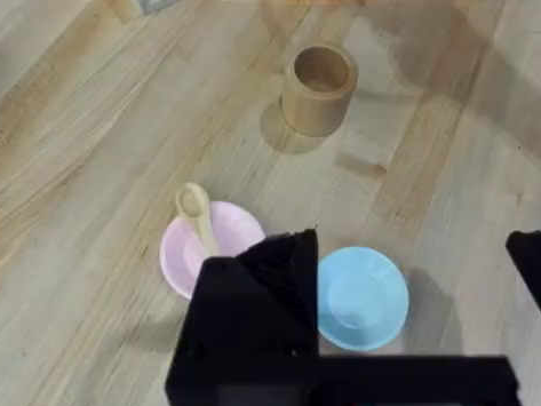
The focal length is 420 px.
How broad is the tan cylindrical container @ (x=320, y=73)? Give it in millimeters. It's about 53 mm across.
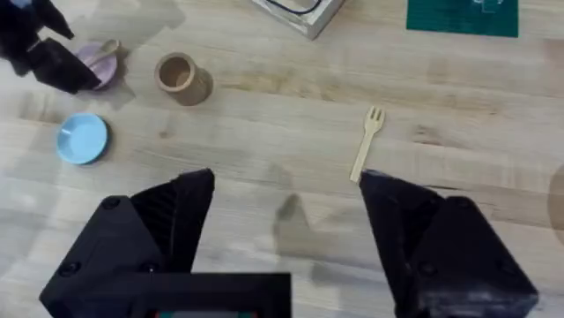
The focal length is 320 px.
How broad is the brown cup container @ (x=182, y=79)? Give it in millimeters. It's about 54 mm across.
